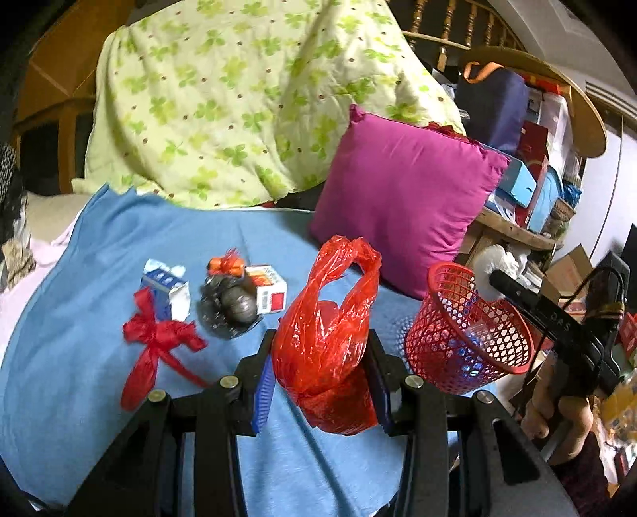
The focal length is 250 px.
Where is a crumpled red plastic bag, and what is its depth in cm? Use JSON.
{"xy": [327, 330], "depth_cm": 10.1}
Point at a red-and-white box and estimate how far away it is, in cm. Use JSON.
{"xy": [269, 292], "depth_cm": 35.3}
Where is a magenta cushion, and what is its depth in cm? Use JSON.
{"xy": [402, 195], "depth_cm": 43.7}
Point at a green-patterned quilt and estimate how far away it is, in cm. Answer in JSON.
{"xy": [239, 100], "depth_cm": 76.2}
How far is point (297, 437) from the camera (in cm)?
23.3
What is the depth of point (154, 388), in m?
0.23
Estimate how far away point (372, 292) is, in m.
0.12
